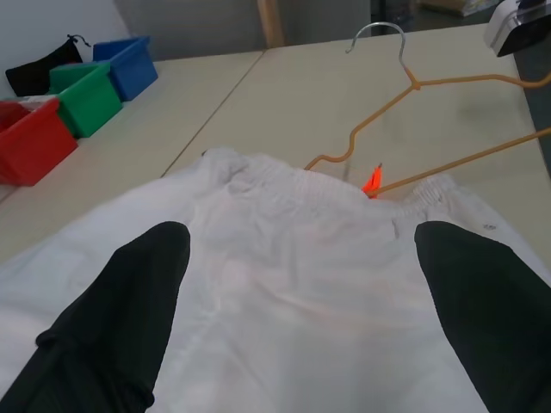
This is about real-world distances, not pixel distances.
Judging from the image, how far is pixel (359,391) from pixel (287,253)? 0.105 metres
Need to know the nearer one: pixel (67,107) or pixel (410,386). pixel (410,386)
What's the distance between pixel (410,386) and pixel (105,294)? 0.166 metres
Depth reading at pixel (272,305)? 0.222 metres
